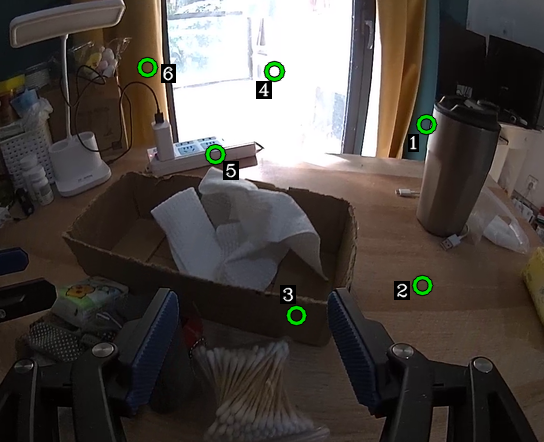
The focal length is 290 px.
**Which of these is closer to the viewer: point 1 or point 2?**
point 2

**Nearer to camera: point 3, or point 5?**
point 3

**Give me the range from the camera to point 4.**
1172mm

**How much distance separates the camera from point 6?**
535mm

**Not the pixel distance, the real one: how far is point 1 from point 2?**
945mm

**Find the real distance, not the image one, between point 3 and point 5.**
358mm

